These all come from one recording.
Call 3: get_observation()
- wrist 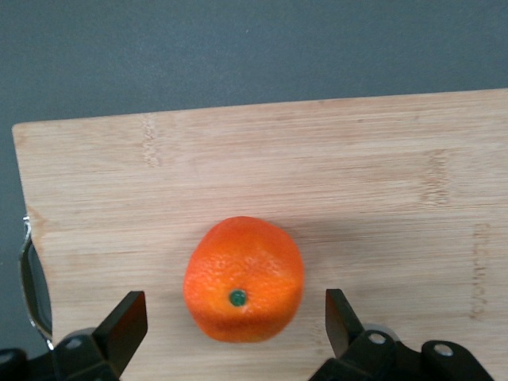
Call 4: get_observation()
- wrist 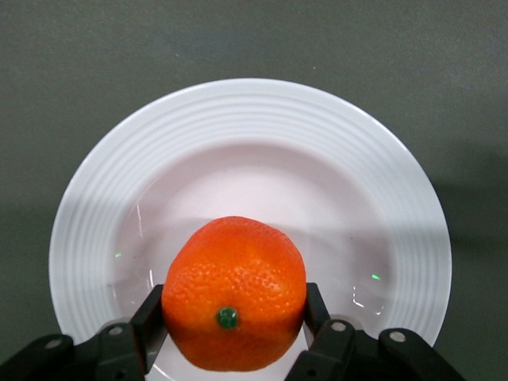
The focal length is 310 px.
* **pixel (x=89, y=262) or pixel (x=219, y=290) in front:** Pixel (x=219, y=290).
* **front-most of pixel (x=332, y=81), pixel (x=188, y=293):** Pixel (x=188, y=293).
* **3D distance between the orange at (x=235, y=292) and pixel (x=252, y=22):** 149 mm.
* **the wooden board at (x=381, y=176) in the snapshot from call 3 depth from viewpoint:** 196 mm.
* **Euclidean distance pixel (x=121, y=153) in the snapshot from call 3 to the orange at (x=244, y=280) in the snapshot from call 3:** 117 mm.
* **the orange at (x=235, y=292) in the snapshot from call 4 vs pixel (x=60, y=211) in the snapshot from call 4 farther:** Pixel (x=60, y=211) in the snapshot from call 4.
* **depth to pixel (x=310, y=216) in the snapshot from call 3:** 202 mm.
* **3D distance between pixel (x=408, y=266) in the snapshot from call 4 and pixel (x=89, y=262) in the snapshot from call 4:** 182 mm.
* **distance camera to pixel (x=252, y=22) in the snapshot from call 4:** 176 mm.
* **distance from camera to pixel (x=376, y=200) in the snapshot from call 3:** 199 mm.
